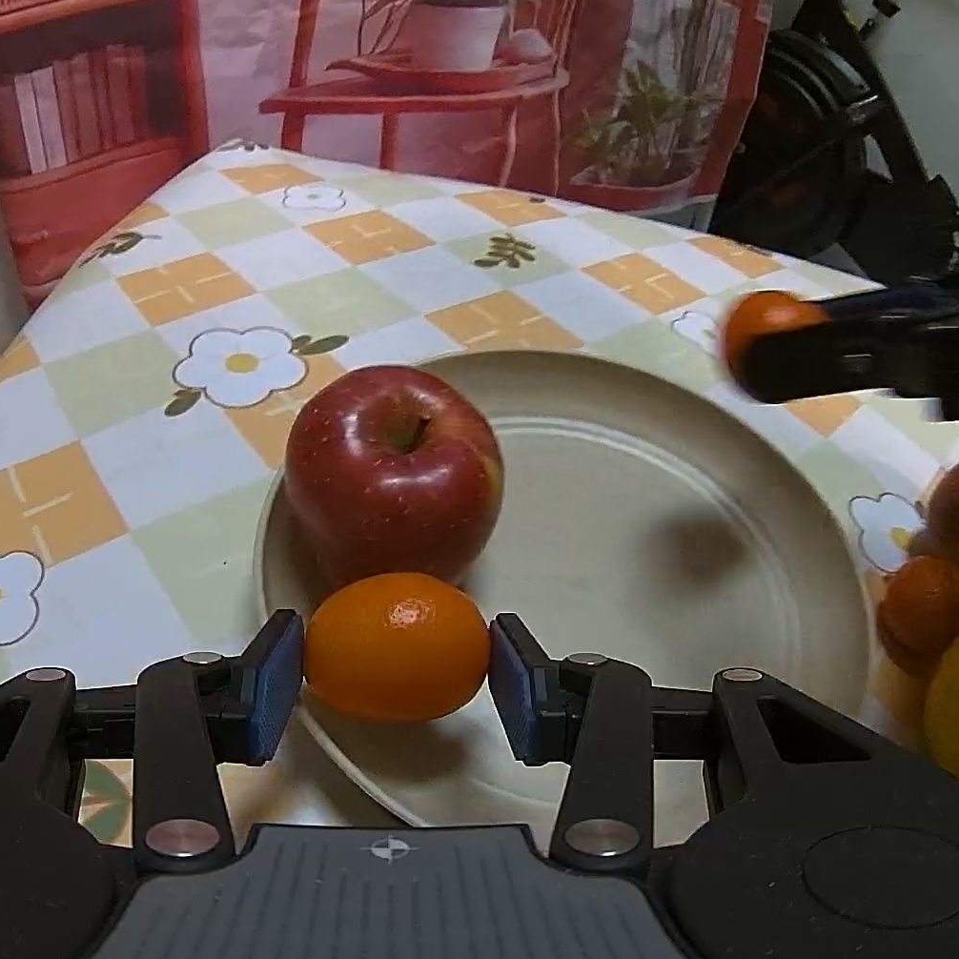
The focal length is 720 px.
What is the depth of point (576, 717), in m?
0.10
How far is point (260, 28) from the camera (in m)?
0.61
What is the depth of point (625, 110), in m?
0.97
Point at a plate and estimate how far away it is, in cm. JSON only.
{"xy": [657, 536], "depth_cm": 24.0}
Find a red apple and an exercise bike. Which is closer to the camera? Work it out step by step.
Red apple: at (393, 462), depth ≈ 18.1 cm
Exercise bike: at (800, 191), depth ≈ 118.0 cm
Comparison: 18.1 < 118.0
Closer: red apple
